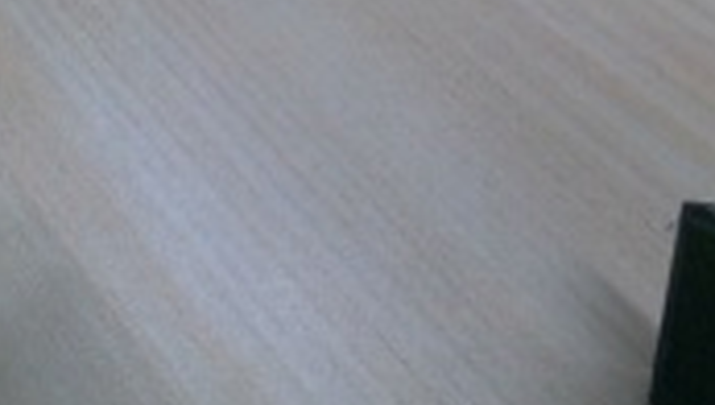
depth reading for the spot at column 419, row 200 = 117 millimetres.
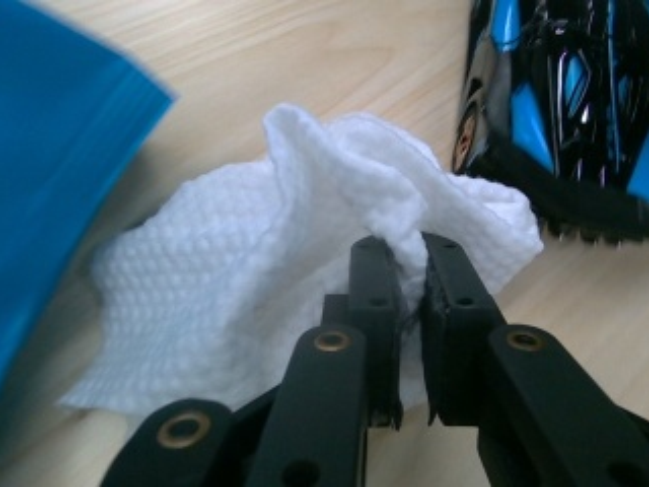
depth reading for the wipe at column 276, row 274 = 89 millimetres.
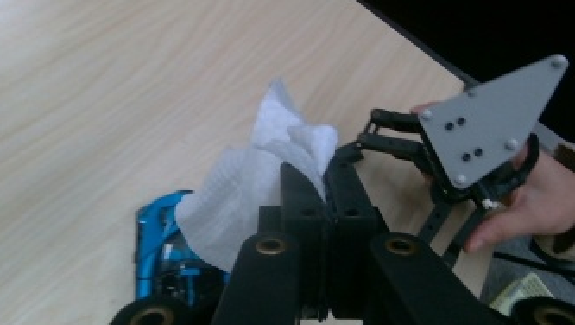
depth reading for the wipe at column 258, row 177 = 118 millimetres.
